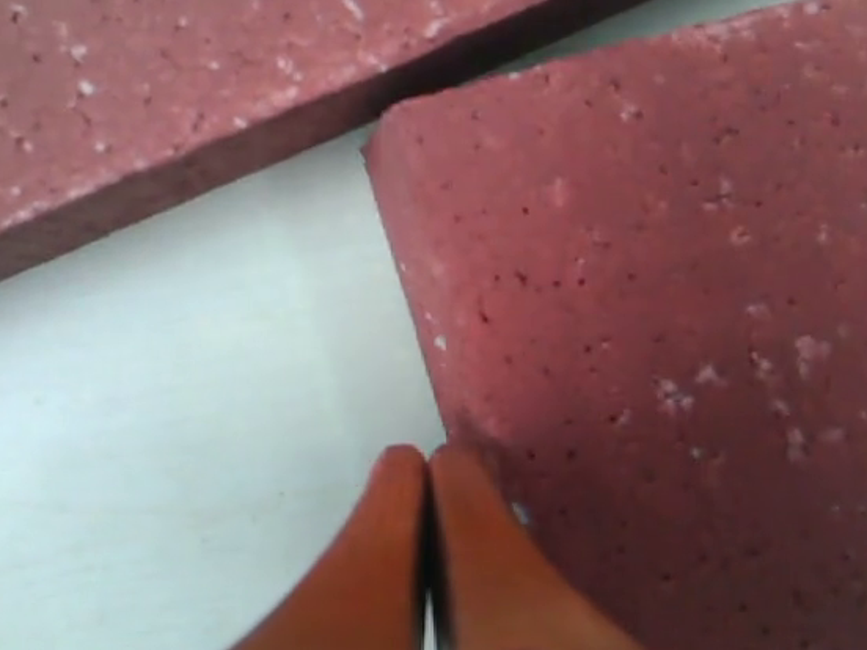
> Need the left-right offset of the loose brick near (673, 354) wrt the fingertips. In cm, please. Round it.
4 to the right
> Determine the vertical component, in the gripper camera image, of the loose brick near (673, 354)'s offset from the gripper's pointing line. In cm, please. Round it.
2 up
